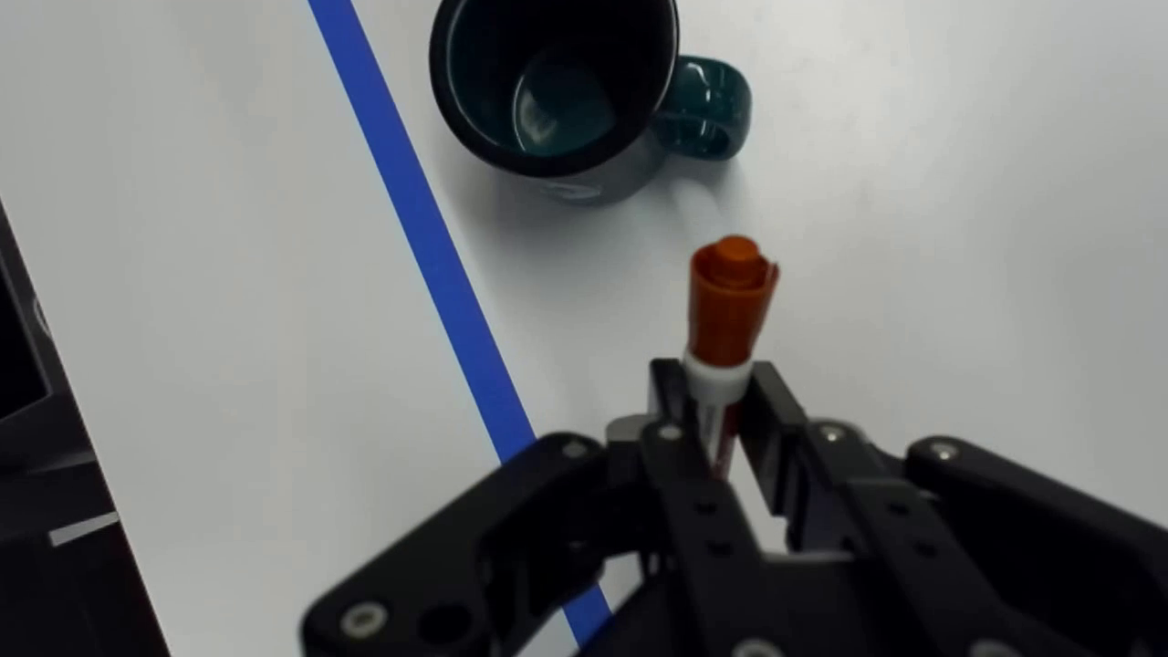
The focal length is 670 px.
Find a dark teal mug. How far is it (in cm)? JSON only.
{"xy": [573, 99], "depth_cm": 34.2}
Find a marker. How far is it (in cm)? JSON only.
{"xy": [732, 272], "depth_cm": 13.6}
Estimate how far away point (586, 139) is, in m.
0.340
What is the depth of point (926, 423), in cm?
32.5
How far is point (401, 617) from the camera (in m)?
0.083
